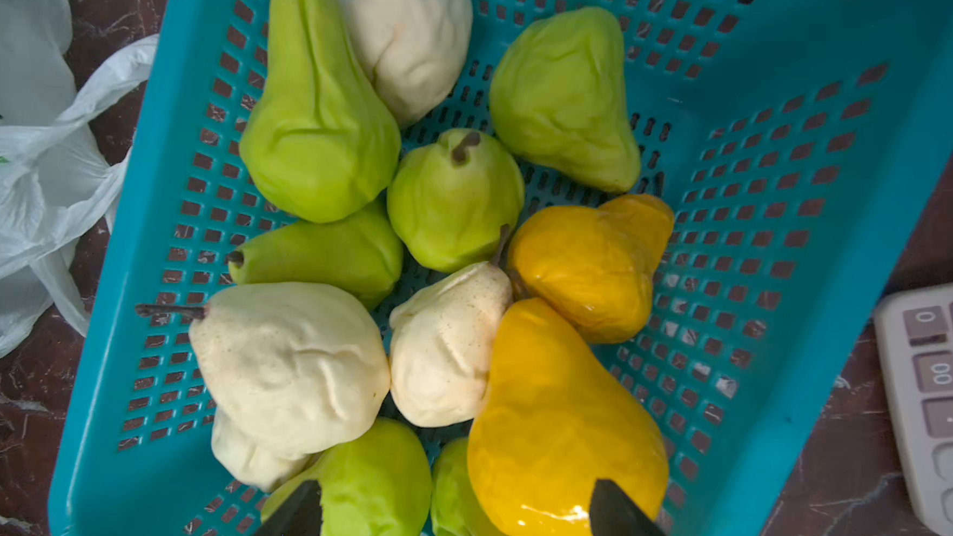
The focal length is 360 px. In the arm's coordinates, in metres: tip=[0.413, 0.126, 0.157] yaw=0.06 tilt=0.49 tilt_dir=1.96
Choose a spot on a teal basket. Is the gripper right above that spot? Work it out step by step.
Teal basket: at (841, 253)
Going straight down, the gripper lands at: (478, 428)
Gap right in the picture ~ 0.112 m
Gap up in the picture ~ 0.061 m
Picture right, in the arm's axes = (cos(yaw), sin(yaw)) = (cos(0.06), sin(0.06)) = (0.998, 0.060)
Picture up, in the arm's axes = (-sin(yaw), cos(yaw)) = (-0.060, 0.998)
Move = gap right * picture right + gap up * picture up = 0.112 * (0.998, 0.060) + 0.061 * (-0.060, 0.998) = (0.108, 0.068) m
Goal = tip + move = (0.413, 0.126) + (0.108, 0.068) = (0.521, 0.194) m
Distance to move = sqrt(0.108**2 + 0.068**2) = 0.128 m
Lined up (within 0.02 m)? 0.128 >= 0.02, so no
